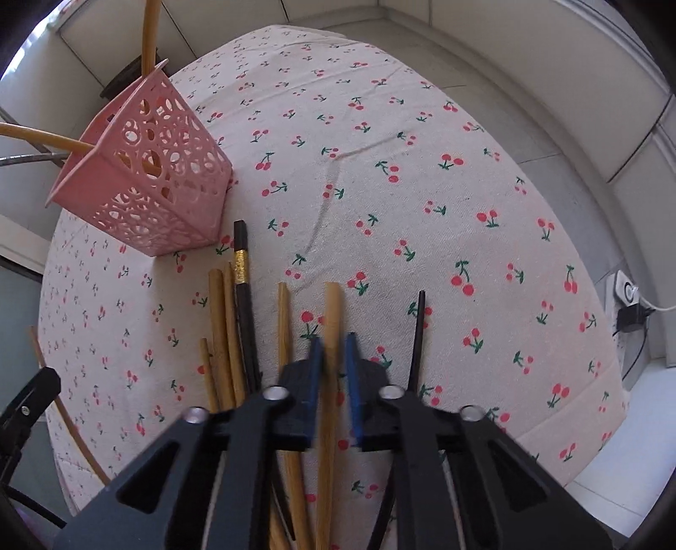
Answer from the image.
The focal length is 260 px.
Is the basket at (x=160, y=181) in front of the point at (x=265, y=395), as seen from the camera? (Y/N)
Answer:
N.
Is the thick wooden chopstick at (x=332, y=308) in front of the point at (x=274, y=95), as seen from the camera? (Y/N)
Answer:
Y.
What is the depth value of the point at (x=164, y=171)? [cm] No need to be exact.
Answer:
About 10 centimeters.
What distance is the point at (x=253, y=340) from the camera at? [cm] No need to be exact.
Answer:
About 13 centimeters.
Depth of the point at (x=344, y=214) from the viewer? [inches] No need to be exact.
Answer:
About 6 inches.
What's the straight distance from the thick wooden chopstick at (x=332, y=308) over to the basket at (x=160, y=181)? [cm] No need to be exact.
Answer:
About 11 centimeters.
